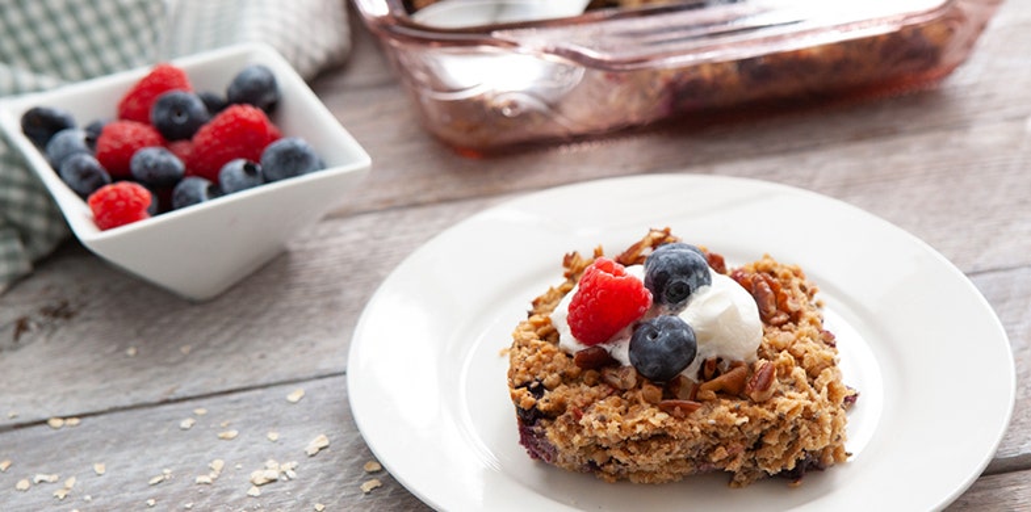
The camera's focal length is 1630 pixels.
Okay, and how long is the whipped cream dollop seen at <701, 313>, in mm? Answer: 44
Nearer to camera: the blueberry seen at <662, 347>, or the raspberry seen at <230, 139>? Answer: blueberry
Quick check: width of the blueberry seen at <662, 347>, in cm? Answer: 1.4
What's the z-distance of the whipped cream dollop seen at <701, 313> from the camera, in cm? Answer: 34.8
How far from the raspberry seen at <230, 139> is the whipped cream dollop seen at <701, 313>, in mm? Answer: 151
